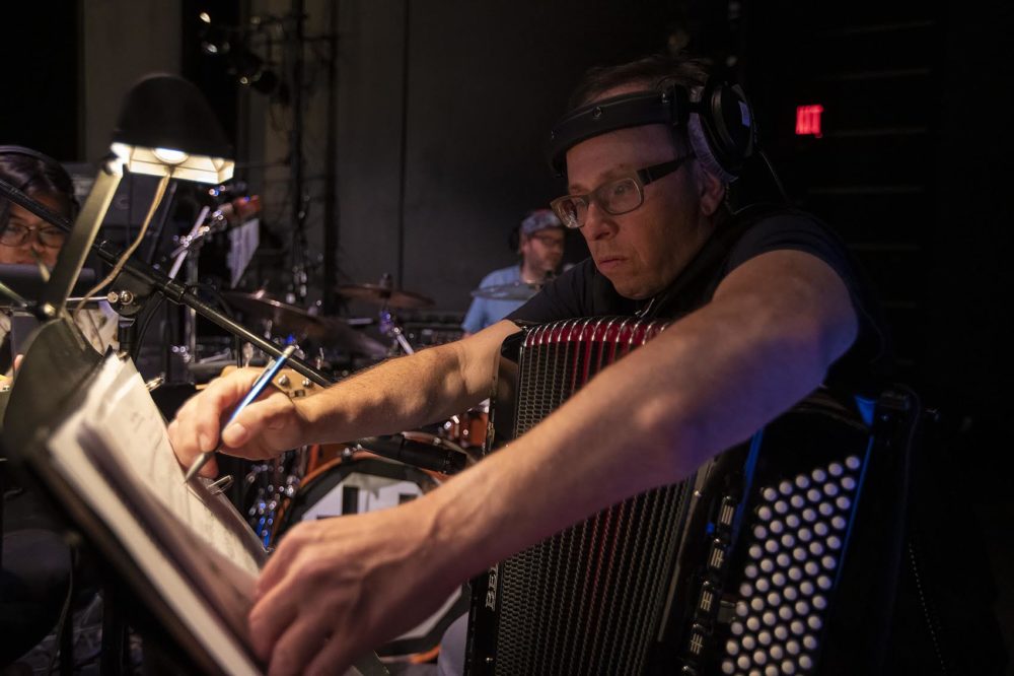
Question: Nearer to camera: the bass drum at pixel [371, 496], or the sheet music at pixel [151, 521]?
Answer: the sheet music

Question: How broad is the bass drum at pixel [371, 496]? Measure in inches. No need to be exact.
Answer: The bass drum at pixel [371, 496]: about 19 in.

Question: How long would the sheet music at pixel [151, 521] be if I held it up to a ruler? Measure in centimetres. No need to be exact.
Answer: Approximately 25 cm.

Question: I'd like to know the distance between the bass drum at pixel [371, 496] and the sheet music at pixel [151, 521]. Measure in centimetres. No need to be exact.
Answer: That's roughly 139 cm.

